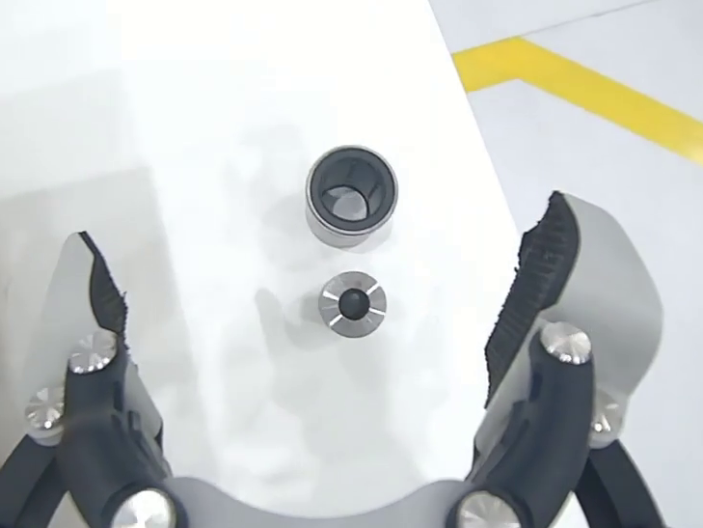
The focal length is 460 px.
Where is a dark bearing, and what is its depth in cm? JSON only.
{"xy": [350, 185], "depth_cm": 31.2}
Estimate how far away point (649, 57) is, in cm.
100.4
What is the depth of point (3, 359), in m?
0.296
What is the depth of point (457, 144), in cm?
33.4
